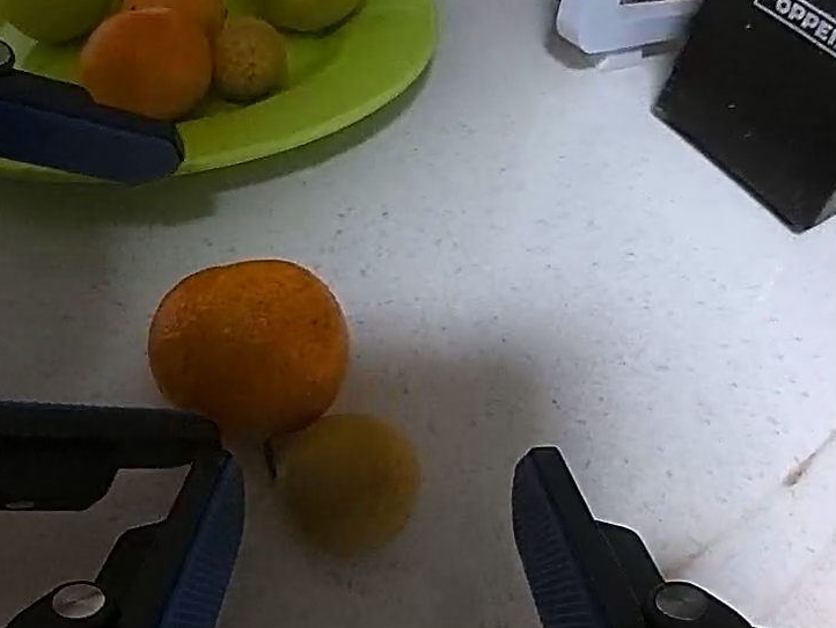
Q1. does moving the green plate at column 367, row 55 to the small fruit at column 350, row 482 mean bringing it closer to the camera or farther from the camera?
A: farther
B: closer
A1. B: closer

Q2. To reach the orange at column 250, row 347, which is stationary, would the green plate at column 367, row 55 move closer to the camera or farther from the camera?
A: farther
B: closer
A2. B: closer

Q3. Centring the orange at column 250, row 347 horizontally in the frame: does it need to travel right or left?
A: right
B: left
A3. A: right

